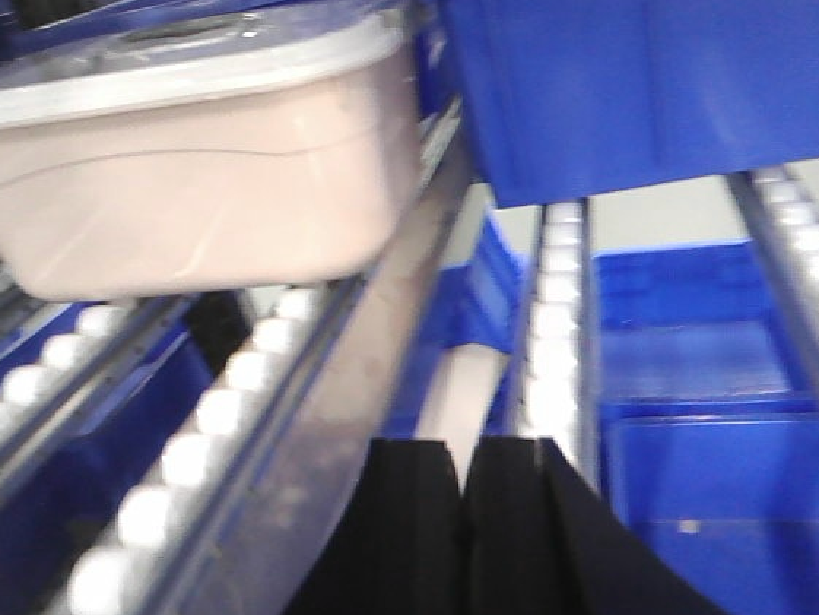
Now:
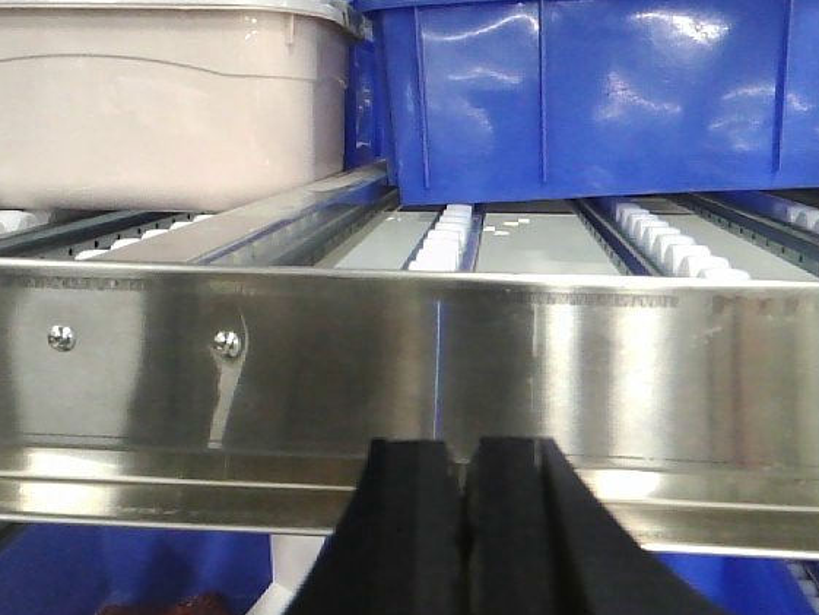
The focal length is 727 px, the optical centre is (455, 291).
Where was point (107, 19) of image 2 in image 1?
[134, 116]
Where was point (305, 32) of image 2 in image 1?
[359, 79]
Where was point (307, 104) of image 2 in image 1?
[376, 155]
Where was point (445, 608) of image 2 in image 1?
on the gripper
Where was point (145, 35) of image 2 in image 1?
[180, 126]
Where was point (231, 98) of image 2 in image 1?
[291, 176]
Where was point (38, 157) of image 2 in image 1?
[105, 259]
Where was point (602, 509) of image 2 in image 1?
on the gripper
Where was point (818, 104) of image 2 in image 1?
out of view
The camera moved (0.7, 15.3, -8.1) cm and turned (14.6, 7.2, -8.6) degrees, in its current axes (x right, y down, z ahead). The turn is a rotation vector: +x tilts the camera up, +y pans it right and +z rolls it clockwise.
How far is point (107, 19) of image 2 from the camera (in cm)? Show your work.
Match in image 1: (134, 116)
Lens distortion: small
Without the rotation = (134, 116) rotated by (-14.6, -7.2, 8.6) degrees = (50, 245)
Shift in y = 245 − 19 = 226 px
Pixels from centre = 245 − 291 = -46 px
Depth = (focal length × move down − pixels from centre × move ahead) ÷ shift = (727 × 15.3 − (-46) × (-8.1)) ÷ 226 = (11123.1 − 372.6) ÷ 226 = 10750.5 ÷ 226 = 47.6 cm
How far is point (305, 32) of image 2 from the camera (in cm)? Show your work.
Match in image 1: (359, 79)
Lens distortion: small
Without the rotation = (359, 79) rotated by (-14.6, -7.2, 8.6) degrees = (289, 249)
Shift in y = 249 − 32 = 217 px
Pixels from centre = 249 − 291 = -42 px
Depth = (focal length × move down − pixels from centre × move ahead) ÷ shift = (727 × 15.3 − (-42) × (-8.1)) ÷ 217 = (11123.1 − 340.2) ÷ 217 = 10782.9 ÷ 217 = 49.7 cm
